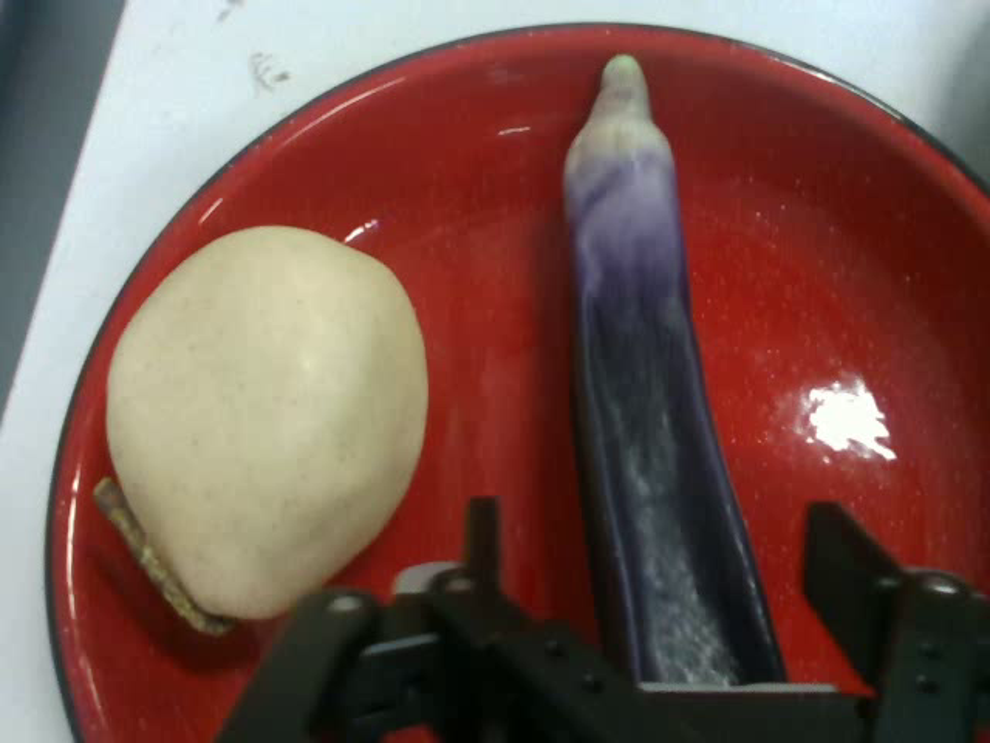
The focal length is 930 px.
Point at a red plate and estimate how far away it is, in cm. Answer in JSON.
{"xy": [868, 232], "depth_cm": 23.7}
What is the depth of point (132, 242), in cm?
28.9
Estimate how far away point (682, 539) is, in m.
0.199
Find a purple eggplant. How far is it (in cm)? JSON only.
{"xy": [659, 451], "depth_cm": 20.8}
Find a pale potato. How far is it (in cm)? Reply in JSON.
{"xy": [265, 415], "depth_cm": 19.1}
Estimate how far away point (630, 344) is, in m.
0.220
